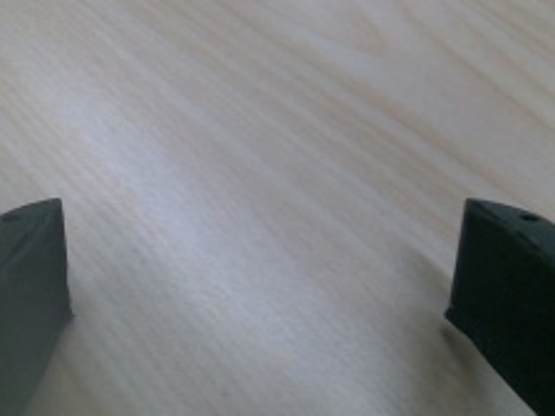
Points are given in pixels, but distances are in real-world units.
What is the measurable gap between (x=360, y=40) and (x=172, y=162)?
0.06 meters

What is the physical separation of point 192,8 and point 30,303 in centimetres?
9.9

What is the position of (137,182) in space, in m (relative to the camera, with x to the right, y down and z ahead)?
(-0.031, -0.006, 0.117)

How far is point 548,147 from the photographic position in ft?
0.44

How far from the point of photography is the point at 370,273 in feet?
0.37

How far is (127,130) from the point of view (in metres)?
0.12

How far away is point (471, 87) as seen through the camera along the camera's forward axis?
0.14 meters

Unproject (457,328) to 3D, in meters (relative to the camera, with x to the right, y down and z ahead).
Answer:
(0.035, 0.024, 0.111)

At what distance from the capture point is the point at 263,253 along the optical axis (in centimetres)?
11.3

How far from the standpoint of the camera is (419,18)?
15.0cm

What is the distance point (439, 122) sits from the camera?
5.29 inches

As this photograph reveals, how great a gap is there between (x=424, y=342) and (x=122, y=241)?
0.209 feet

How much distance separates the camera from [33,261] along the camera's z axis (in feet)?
0.24

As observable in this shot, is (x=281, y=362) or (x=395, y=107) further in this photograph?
(x=395, y=107)

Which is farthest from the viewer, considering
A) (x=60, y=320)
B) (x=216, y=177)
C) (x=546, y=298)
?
(x=216, y=177)

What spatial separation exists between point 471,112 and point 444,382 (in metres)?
0.07

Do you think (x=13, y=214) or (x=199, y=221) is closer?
(x=13, y=214)

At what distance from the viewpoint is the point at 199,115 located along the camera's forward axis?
0.13 m

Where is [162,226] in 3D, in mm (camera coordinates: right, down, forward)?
(-25, 4, 113)

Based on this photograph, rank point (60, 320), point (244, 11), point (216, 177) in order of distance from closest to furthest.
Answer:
point (60, 320)
point (216, 177)
point (244, 11)

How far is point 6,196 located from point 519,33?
0.449ft

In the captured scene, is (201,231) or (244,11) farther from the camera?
(244,11)

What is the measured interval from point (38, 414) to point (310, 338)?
0.05 metres
